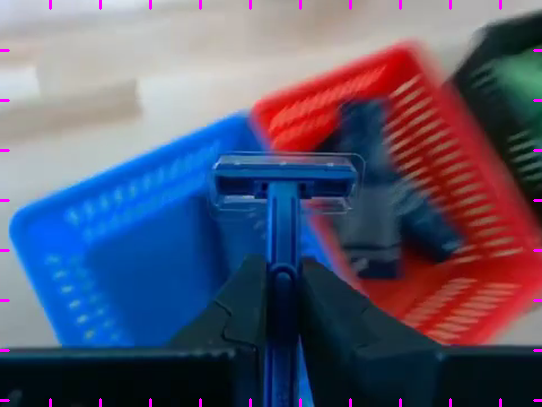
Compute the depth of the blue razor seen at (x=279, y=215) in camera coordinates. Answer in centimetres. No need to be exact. Roughly 10cm.
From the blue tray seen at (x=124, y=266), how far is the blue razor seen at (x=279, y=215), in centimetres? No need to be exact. About 14cm apart.
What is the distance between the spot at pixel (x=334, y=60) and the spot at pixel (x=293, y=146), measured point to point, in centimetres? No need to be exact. approx 11cm
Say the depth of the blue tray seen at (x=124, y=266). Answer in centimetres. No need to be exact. Estimated at 20cm.
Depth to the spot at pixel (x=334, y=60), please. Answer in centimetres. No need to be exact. Close to 30cm.
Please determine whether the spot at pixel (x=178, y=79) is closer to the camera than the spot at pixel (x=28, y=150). no
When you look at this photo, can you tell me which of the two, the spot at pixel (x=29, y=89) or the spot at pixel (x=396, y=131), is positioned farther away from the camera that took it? The spot at pixel (x=396, y=131), it's more distant.
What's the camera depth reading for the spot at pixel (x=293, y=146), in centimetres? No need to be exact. 24cm, roughly.
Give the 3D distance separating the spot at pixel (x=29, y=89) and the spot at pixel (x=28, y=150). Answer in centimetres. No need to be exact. Looks like 4cm.
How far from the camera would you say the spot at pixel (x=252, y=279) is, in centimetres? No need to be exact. About 9cm from the camera.
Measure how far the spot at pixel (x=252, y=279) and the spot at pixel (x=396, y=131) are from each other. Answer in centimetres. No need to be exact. 21cm or so.
